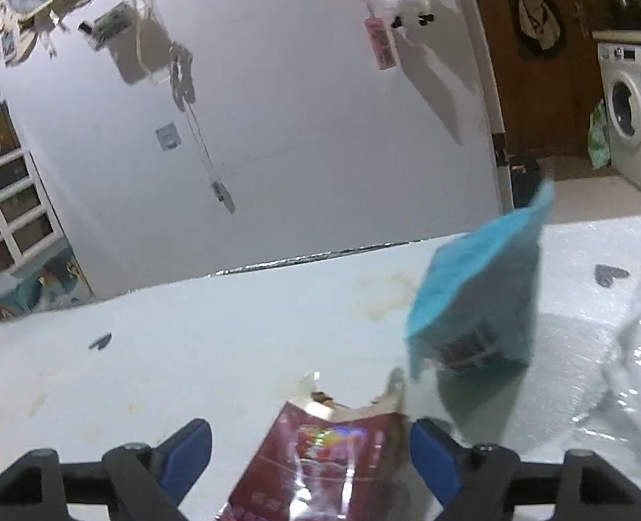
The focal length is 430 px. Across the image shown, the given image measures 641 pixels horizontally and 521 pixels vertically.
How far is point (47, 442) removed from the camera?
0.826ft

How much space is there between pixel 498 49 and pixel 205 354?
9.372 feet

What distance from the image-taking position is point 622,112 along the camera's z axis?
1.935 m

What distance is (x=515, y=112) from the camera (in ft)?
8.441

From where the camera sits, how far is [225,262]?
105.7 cm

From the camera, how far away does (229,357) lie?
0.284 metres

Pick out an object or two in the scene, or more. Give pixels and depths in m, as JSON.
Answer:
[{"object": "teal packet", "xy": [479, 295], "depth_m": 0.169}, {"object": "washing machine", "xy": [628, 111], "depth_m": 1.869}, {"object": "torn dark red wrapper", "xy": [323, 474], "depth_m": 0.145}]

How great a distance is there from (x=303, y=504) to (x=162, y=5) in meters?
0.971

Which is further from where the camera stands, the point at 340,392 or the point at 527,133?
the point at 527,133

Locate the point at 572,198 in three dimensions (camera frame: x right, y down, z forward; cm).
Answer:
(139.5, -38.7, 209.5)

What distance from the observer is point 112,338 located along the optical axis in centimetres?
37.0

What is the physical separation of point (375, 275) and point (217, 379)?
140mm

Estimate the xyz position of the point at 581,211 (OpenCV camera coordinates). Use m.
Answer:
(1.351, -0.298, 1.939)

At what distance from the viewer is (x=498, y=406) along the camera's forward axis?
0.593 ft

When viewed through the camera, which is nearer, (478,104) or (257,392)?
(257,392)

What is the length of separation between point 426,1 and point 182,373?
0.704 metres

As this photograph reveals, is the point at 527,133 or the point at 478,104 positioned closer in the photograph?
the point at 478,104

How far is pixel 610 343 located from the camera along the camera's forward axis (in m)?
0.188
